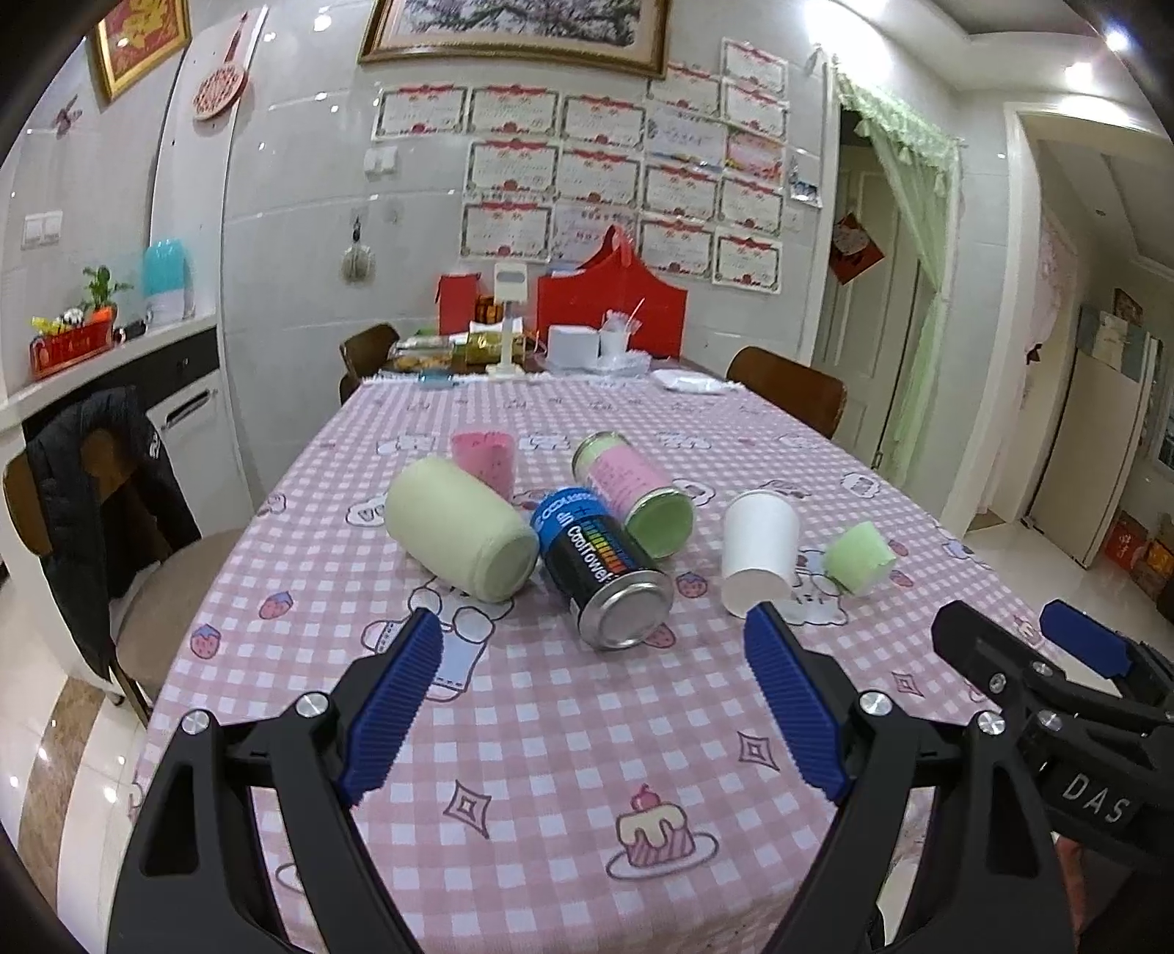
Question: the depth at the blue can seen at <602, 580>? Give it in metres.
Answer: 0.257 m

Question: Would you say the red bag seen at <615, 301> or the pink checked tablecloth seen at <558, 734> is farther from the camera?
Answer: the red bag

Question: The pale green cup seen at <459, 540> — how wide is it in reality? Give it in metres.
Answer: 0.075 m

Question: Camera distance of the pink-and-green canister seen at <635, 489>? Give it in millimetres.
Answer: 360 mm

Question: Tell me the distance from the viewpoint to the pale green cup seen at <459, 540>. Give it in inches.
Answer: 11.2 in

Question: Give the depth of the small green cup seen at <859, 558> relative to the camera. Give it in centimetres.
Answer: 32.9 cm

